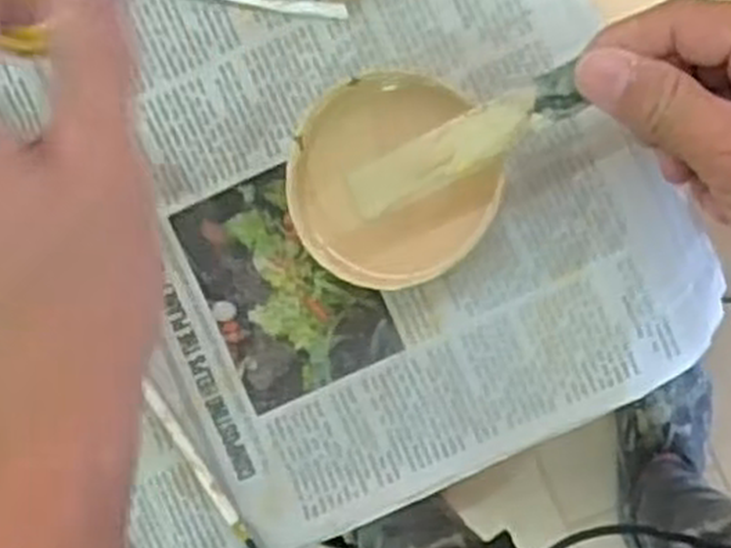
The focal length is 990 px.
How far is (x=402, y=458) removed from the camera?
0.43 metres

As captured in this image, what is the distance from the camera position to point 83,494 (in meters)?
0.27

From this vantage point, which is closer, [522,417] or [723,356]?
[522,417]

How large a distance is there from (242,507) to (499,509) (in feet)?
2.84

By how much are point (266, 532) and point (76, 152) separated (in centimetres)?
22.2

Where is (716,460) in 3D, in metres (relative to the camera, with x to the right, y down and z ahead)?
(0.430, 0.228, 1.190)

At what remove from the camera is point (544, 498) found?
122.9 cm

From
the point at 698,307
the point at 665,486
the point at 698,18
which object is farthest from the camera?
the point at 665,486

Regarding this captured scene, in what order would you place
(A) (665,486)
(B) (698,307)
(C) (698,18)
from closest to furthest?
(C) (698,18) < (B) (698,307) < (A) (665,486)

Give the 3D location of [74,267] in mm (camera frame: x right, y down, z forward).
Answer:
(-73, -2, 255)

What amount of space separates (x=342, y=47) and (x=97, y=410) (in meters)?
0.21

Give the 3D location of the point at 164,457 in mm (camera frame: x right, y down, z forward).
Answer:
(-87, 79, 434)

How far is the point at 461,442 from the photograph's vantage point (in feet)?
1.39

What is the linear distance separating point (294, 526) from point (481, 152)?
0.18 metres

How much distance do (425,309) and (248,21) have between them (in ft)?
0.48

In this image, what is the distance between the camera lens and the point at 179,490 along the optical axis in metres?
0.43

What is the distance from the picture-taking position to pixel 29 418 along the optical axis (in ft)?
0.85

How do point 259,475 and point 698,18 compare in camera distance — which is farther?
point 259,475

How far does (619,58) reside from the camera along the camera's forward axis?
0.34 metres

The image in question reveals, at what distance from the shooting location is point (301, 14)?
0.43 metres

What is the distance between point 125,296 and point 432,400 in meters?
0.19

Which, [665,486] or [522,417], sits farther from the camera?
[665,486]

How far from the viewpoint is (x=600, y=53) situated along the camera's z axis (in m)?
0.34
